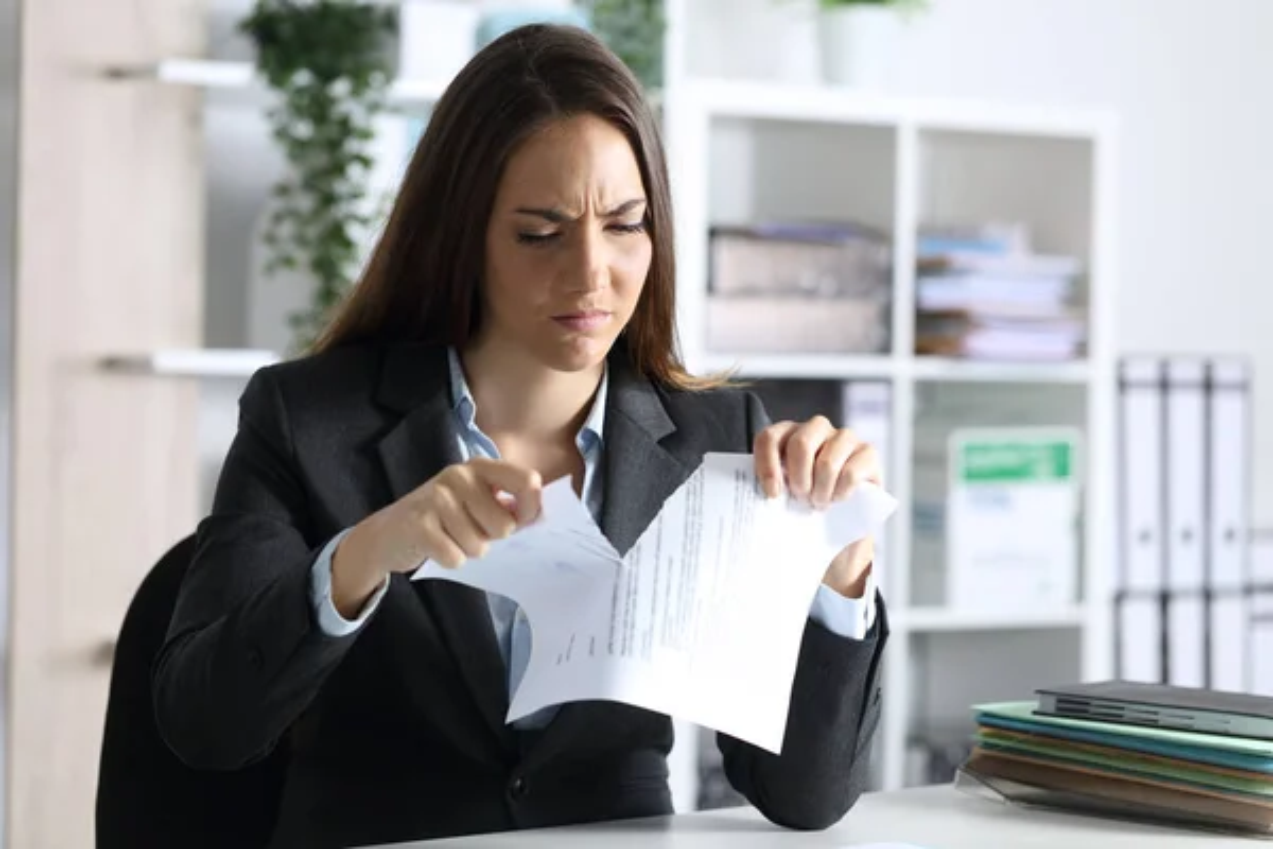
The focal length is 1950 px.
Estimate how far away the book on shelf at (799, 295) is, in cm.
328.1
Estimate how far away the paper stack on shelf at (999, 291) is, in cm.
339.1
